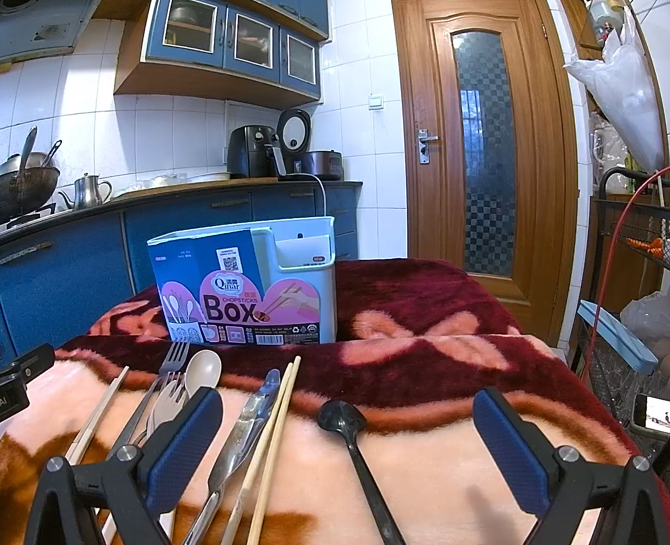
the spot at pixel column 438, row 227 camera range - 1441 millimetres
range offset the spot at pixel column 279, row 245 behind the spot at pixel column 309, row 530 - 217 millimetres
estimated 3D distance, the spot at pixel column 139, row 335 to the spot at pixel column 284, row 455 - 258 millimetres
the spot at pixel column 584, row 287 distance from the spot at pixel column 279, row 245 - 1295 millimetres
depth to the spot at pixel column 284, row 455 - 145 millimetres
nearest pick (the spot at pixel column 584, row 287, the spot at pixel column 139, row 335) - the spot at pixel column 139, row 335
